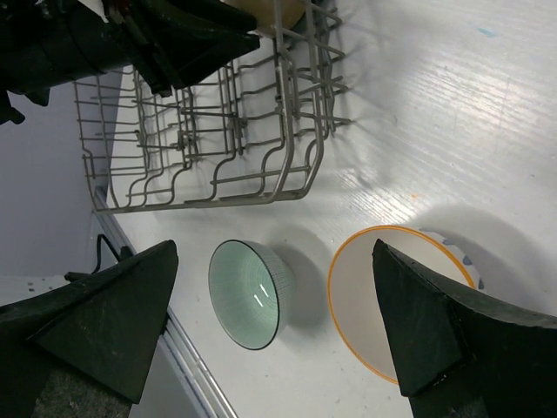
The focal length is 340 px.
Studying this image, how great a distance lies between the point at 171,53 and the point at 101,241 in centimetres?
68.7

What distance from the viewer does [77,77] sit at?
0.905 feet

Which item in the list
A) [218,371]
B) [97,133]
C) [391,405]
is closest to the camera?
[391,405]

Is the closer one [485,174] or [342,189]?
[485,174]

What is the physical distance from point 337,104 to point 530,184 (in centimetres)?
16.5

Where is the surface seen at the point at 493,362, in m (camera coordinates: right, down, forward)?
(0.038, 0.028, 0.061)

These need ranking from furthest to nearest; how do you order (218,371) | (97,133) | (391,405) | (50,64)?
(97,133), (218,371), (391,405), (50,64)

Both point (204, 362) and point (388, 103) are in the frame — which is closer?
point (388, 103)

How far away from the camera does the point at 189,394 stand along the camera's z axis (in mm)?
568

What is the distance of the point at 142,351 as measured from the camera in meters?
0.12

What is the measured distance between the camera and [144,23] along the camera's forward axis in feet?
0.79

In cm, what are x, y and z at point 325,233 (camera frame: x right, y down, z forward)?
(3.9, 2.7, 33.7)

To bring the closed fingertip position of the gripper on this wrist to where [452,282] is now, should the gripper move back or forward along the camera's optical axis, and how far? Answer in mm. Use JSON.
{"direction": "back", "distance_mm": 53}

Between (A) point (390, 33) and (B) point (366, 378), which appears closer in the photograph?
(A) point (390, 33)

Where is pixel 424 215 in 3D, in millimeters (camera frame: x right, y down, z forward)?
(108, 7, 266)

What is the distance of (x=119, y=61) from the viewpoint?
0.27 metres

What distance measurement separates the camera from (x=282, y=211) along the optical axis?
375mm

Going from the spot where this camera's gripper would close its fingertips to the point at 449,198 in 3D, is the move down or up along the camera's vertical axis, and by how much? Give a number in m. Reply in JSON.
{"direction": "up", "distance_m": 0.025}

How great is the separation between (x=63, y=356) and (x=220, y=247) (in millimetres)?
287

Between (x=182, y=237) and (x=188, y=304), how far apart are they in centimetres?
10.7

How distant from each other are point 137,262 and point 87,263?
0.93 metres

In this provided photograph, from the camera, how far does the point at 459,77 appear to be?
0.786ft

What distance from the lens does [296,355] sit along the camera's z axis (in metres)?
0.38

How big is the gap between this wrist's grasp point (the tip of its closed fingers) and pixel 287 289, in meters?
0.18

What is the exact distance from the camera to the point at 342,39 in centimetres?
30.2

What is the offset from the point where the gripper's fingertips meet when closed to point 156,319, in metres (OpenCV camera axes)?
(-0.042, 0.023, -0.023)

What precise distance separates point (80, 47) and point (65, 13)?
0.90 inches
